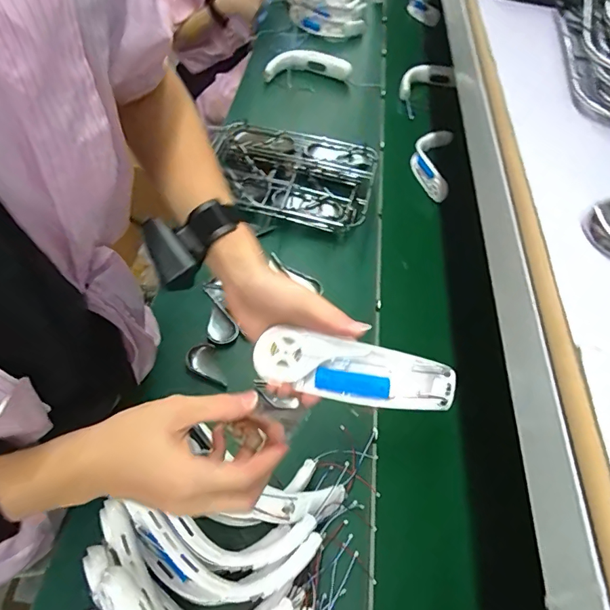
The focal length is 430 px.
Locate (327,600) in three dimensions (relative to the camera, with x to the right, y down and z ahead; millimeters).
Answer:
(26, 353, 513)

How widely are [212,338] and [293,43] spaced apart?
100.0 centimetres

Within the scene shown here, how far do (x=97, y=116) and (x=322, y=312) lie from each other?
0.669 feet

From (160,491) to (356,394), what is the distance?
174 mm

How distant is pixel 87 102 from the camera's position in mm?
232

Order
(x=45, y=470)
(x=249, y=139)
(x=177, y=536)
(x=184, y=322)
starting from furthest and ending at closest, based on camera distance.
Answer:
(x=249, y=139), (x=184, y=322), (x=177, y=536), (x=45, y=470)

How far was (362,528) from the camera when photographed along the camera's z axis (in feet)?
1.860

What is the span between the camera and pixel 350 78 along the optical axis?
1.194 metres

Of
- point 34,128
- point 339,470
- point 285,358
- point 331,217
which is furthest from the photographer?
point 331,217

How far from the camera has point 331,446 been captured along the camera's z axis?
0.613 m

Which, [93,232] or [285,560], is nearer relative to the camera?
[93,232]

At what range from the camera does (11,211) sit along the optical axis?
244mm

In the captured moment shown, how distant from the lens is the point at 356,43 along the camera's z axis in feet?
4.360

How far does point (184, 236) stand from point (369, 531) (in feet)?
1.459

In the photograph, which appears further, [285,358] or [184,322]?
[184,322]

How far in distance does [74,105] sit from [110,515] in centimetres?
42.5

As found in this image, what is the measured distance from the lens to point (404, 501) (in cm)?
68.3

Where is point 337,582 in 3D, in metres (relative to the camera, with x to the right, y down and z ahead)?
(0.040, 0.341, 0.528)

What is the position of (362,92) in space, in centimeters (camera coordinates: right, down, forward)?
(16.1, -59.0, 119.1)

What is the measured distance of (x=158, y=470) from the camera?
0.301 meters

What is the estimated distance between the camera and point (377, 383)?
1.247 ft

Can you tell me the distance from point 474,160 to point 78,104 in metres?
0.317

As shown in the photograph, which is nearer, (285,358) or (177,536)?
(285,358)
